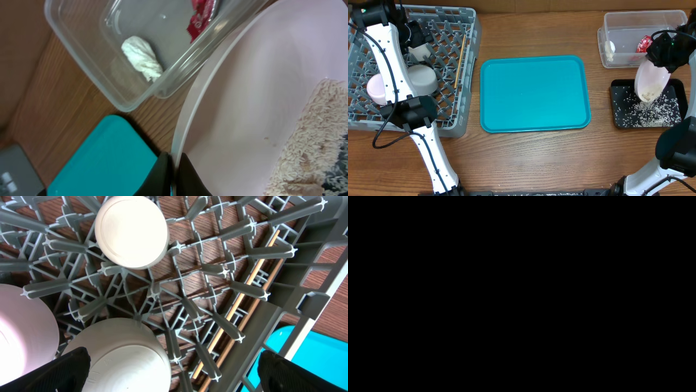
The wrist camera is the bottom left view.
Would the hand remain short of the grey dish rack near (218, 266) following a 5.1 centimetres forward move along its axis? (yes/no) yes
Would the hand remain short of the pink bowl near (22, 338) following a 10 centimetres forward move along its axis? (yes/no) no
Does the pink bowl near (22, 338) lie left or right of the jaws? left
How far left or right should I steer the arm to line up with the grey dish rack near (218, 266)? right by 5.1 centimetres
